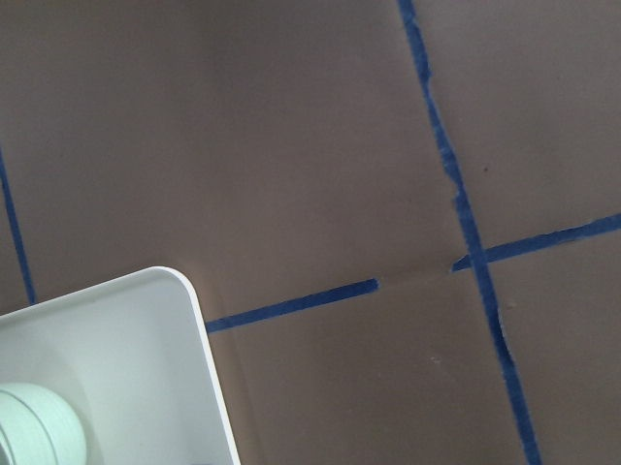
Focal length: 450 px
Give the depth of point (358, 200) relative to the camera. 13.4 in
Work out whether point (103, 227) or point (437, 140) is the more distant one. point (103, 227)
depth from camera for point (85, 115) 16.2 in
Could you estimate how far point (385, 347) is from the camera? 13.2 in
What's the 3D distance point (556, 21) to point (85, 115)? 15.4 in
Where along the depth axis is point (351, 25), counting from the camera? 13.4 in
How much distance separates the camera from point (556, 21)? 11.9 in
